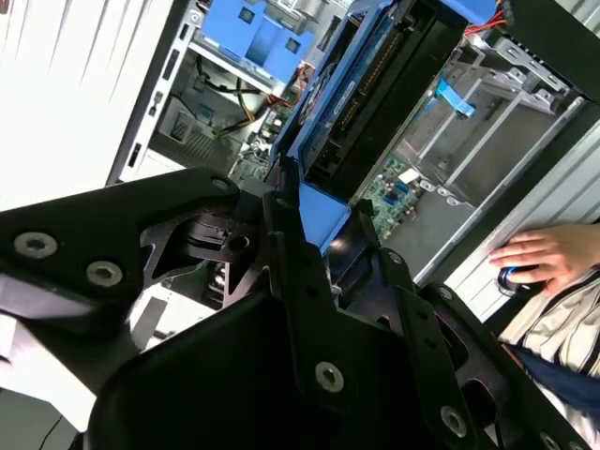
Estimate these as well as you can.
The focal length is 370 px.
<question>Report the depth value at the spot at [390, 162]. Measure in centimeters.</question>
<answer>Depth: 50 cm.</answer>
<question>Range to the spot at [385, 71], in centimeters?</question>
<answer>It's about 13 cm away.</answer>
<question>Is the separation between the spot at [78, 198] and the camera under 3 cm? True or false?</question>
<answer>false</answer>
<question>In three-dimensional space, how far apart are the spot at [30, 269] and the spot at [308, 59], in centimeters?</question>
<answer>Around 30 cm, point to point.</answer>
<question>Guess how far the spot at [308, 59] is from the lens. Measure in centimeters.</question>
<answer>The spot at [308, 59] sits about 31 cm away.</answer>
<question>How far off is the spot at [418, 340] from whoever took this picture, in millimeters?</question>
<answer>84 mm, roughly.</answer>
